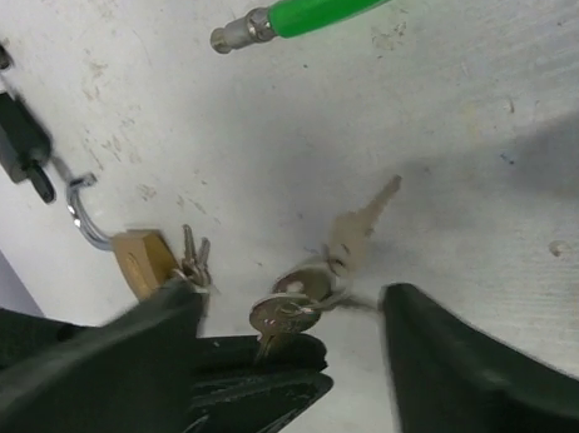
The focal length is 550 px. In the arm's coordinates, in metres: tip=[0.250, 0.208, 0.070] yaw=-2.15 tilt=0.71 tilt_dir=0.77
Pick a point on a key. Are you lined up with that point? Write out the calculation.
Key: at (351, 225)
Spot straight below the gripper: (411, 178)
Offset right in the picture ~ -0.022 m
Offset up in the picture ~ -0.035 m
Picture right, in the arm's axes = (cos(yaw), sin(yaw)) = (cos(-2.15), sin(-2.15)) = (-0.547, -0.837)
Picture up, in the arm's axes = (-sin(yaw), cos(yaw)) = (0.837, -0.547)
Move = offset right * picture right + offset up * picture up = -0.022 * (-0.547, -0.837) + (-0.035) * (0.837, -0.547) = (-0.017, 0.038) m
Target = tip + move = (0.250, 0.208) + (-0.017, 0.038) = (0.233, 0.246) m
Distance to move = sqrt((-0.017)**2 + 0.038**2) = 0.042 m
Lined up (within 0.02 m)? 0.042 >= 0.02, so no
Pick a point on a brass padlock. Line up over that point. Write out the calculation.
Brass padlock: at (144, 257)
Spot straight below the gripper: (411, 178)
Offset right in the picture ~ -0.162 m
Offset up in the picture ~ -0.131 m
Picture right, in the arm's axes = (cos(yaw), sin(yaw)) = (cos(-2.15), sin(-2.15)) = (-0.547, -0.837)
Picture up, in the arm's axes = (-sin(yaw), cos(yaw)) = (0.837, -0.547)
Move = offset right * picture right + offset up * picture up = -0.162 * (-0.547, -0.837) + (-0.131) * (0.837, -0.547) = (-0.021, 0.207) m
Target = tip + move = (0.250, 0.208) + (-0.021, 0.207) = (0.229, 0.415) m
Distance to move = sqrt((-0.021)**2 + 0.207**2) = 0.208 m
Lined up already (within 0.02 m)? 0.208 >= 0.02, so no
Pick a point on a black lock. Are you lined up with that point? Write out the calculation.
Black lock: at (15, 134)
Spot straight below the gripper: (411, 178)
Offset right in the picture ~ -0.285 m
Offset up in the picture ~ -0.089 m (measured parallel to the ground, though from here the point appears above the landing spot)
Picture right, in the arm's axes = (cos(yaw), sin(yaw)) = (cos(-2.15), sin(-2.15)) = (-0.547, -0.837)
Picture up, in the arm's axes = (-sin(yaw), cos(yaw)) = (0.837, -0.547)
Move = offset right * picture right + offset up * picture up = -0.285 * (-0.547, -0.837) + (-0.089) * (0.837, -0.547) = (0.081, 0.287) m
Target = tip + move = (0.250, 0.208) + (0.081, 0.287) = (0.331, 0.495) m
Distance to move = sqrt(0.081**2 + 0.287**2) = 0.298 m
Lined up (within 0.02 m)? 0.298 >= 0.02, so no
